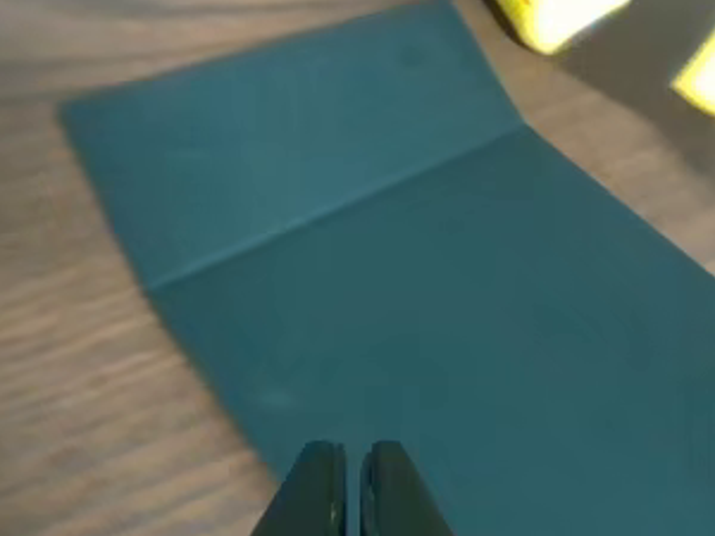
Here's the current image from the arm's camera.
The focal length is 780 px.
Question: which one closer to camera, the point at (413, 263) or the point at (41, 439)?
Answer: point at (41, 439)

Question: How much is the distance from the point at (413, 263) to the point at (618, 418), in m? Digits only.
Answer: 0.091

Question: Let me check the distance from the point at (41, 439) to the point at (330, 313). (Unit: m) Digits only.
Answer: 0.102

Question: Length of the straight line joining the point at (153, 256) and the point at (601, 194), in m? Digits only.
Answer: 0.195

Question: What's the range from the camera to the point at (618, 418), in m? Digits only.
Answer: 0.264

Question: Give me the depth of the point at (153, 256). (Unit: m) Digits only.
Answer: 0.278

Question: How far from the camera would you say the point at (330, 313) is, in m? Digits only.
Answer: 0.277

